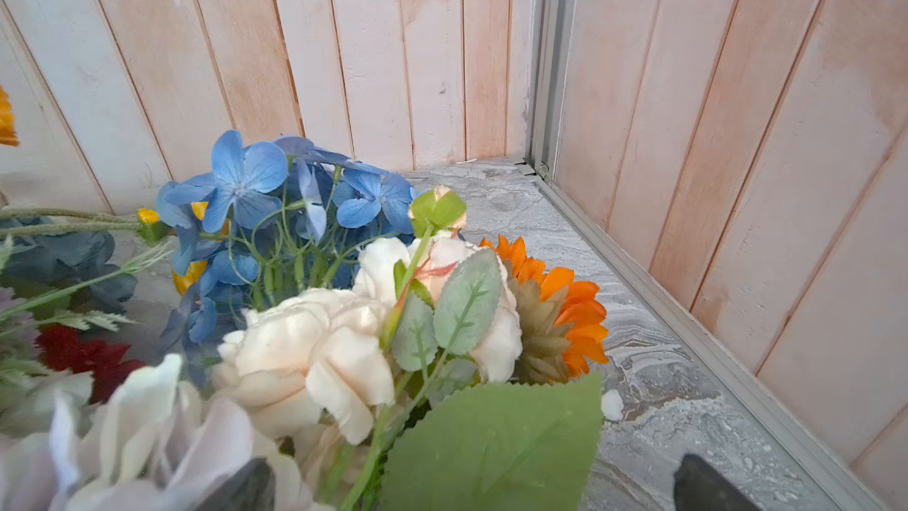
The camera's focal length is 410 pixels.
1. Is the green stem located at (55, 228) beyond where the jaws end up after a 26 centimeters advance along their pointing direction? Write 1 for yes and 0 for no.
0
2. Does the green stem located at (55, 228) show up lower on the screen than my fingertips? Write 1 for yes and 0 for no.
0
